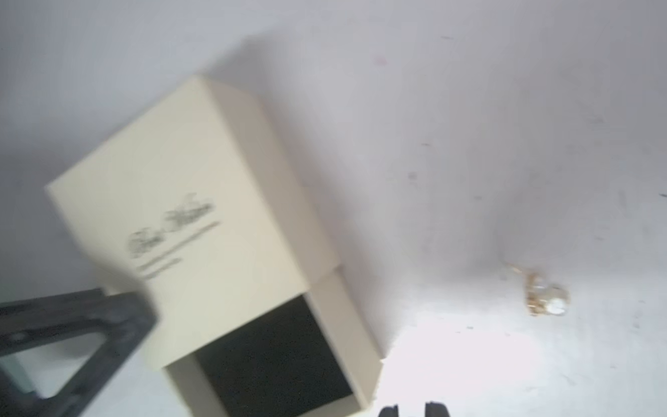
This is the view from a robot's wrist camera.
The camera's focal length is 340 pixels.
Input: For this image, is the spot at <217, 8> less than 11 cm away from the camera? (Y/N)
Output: N
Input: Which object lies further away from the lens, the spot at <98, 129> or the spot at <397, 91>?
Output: spot at <98, 129>
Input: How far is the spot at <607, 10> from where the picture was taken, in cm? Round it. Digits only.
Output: 11
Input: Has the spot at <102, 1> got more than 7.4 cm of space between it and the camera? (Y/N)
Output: Y
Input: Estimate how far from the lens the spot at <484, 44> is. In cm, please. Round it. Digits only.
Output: 12
